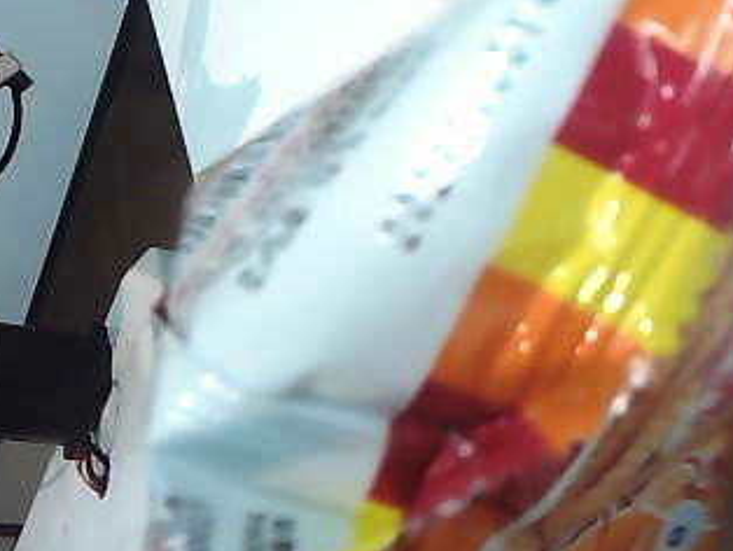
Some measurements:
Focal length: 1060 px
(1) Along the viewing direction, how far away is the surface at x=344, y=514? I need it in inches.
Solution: Close to 3.3 inches.
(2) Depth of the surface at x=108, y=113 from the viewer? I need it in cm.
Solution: 130.0 centimeters from the camera.
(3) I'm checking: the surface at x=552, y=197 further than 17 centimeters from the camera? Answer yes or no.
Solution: No
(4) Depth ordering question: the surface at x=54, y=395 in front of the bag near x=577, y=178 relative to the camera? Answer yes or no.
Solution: No
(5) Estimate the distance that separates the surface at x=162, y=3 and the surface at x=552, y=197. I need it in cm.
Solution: It comes to 59.5 centimeters.
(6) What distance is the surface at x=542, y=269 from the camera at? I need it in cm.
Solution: I'd estimate 8.4 centimeters.
